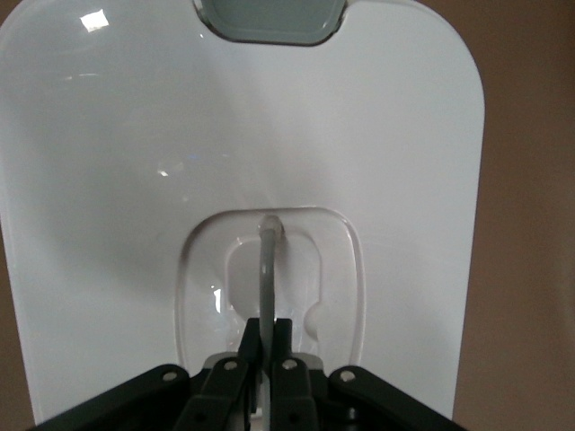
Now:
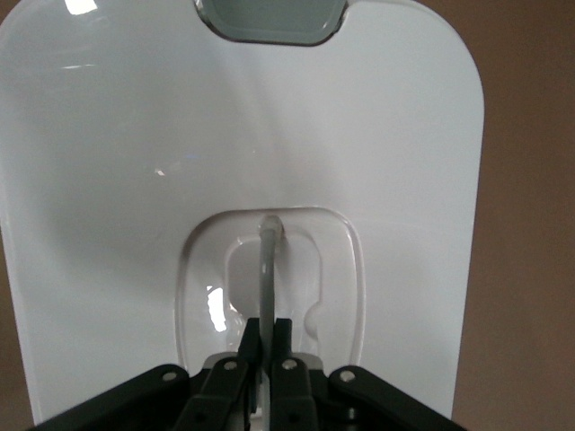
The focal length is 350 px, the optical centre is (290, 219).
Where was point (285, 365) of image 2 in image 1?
on the gripper
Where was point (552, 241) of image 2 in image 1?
[532, 292]
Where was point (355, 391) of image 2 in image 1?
on the gripper
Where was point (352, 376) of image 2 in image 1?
on the gripper
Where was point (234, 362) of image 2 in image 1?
on the gripper
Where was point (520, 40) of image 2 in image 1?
[488, 85]
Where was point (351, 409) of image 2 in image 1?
on the gripper
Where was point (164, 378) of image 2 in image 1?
on the gripper
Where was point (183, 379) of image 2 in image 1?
on the gripper
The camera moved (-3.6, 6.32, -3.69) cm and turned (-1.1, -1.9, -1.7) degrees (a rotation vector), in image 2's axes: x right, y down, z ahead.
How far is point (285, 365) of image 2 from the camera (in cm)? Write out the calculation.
Same point in image 1: it moves with the camera, so can't triangulate
Depth by eye: about 11.7 cm
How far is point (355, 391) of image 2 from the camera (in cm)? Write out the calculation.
Same point in image 1: it moves with the camera, so can't triangulate
Depth by eye: about 10.2 cm
